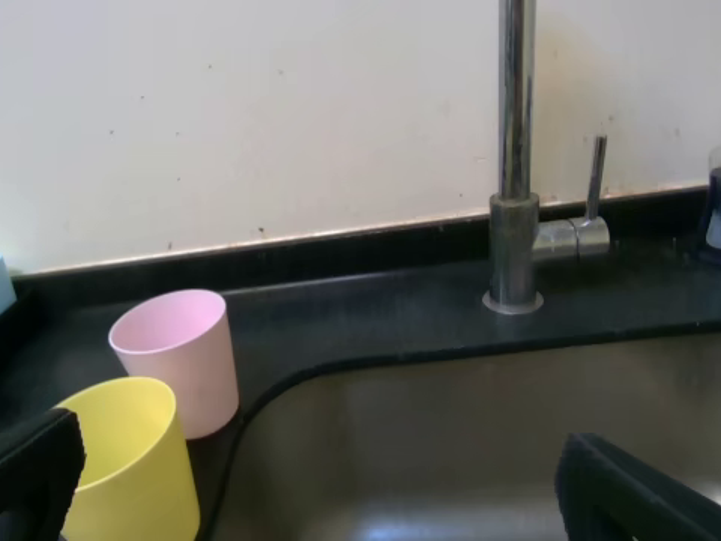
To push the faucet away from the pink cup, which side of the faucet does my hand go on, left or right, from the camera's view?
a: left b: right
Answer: a
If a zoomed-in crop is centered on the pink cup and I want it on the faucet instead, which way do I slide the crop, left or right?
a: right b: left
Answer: a
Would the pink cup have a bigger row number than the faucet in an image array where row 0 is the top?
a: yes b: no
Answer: a
